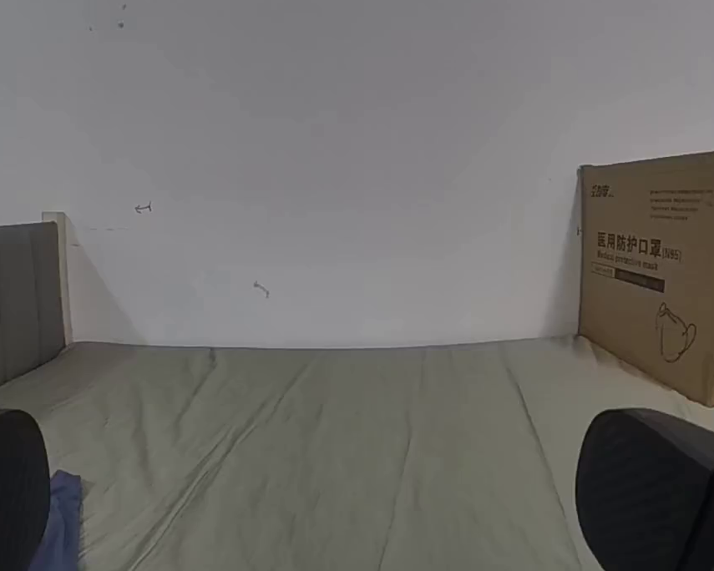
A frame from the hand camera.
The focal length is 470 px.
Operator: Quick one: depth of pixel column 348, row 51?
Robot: Roughly 118.3 cm from the viewpoint.
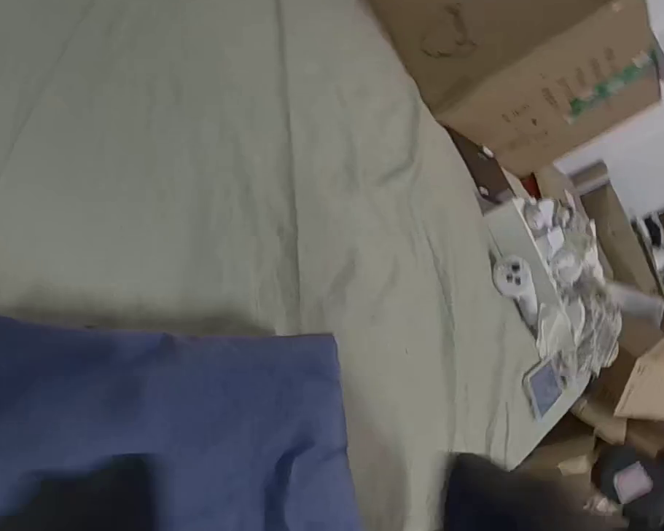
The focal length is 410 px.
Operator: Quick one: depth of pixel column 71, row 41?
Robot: Roughly 25.2 cm from the viewpoint.
